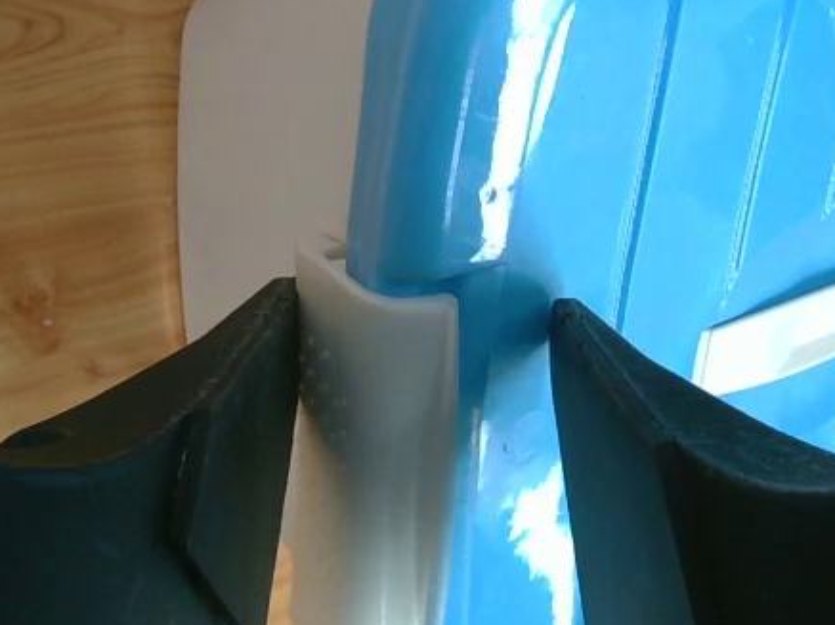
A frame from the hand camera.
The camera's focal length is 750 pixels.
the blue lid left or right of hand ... Right.
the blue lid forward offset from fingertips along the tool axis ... 4 cm.
